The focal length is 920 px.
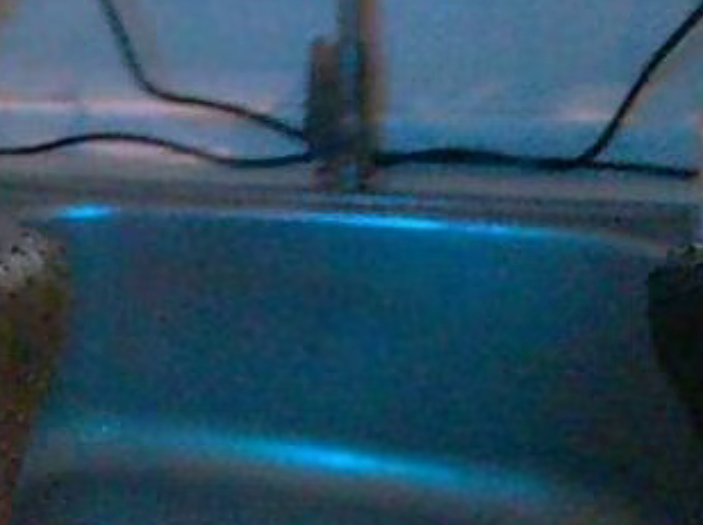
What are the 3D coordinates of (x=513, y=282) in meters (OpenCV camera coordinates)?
(0.086, 0.010, 0.503)

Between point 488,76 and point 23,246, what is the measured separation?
19.99 inches

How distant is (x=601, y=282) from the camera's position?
484 millimetres

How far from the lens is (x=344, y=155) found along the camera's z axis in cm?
53.8

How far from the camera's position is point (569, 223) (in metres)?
0.503

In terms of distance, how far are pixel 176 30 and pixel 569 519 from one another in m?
0.372

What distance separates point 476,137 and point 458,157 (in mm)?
17

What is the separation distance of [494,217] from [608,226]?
0.060 m

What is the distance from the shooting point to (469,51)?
562mm

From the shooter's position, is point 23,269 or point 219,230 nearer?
point 23,269

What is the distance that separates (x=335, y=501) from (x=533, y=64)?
0.939 feet

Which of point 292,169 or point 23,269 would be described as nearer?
point 23,269

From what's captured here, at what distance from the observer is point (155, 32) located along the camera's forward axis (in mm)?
576

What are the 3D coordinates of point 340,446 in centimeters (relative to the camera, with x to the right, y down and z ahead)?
(-0.8, 10.8, 55.2)

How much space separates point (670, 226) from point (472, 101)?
14.9 cm

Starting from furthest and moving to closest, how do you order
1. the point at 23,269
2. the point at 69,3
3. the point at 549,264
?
1. the point at 69,3
2. the point at 549,264
3. the point at 23,269

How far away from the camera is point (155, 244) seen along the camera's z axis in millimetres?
533

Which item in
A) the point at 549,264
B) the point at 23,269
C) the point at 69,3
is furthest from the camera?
the point at 69,3

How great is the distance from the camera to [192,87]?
1.932ft

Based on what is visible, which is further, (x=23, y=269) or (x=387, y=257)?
(x=387, y=257)

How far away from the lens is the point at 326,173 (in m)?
0.558

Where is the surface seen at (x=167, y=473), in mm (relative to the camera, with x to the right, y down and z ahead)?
(-111, 126, 555)

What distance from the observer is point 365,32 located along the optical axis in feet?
1.842
